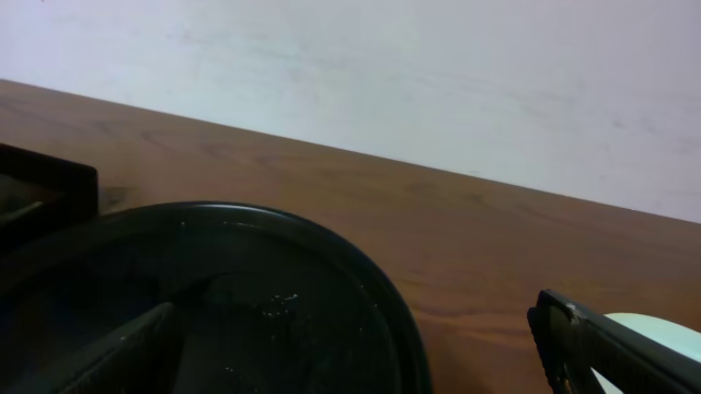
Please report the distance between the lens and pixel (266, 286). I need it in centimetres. about 31.6 cm
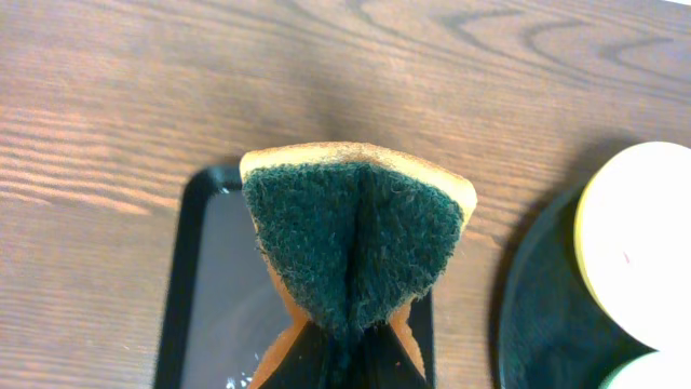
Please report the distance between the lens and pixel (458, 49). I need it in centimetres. about 39.1 cm
